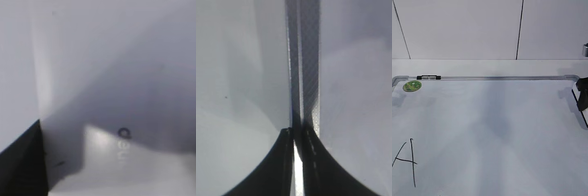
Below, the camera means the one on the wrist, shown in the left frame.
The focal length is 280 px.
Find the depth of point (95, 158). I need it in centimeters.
Estimated at 11.3 cm.
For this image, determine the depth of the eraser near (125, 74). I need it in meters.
The depth is 0.098 m.
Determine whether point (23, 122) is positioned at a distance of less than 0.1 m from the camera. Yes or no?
no
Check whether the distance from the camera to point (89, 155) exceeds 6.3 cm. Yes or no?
yes
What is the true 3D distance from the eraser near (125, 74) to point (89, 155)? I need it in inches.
That's roughly 1.4 in.
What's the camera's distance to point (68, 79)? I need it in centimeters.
It's 10.1 cm away.
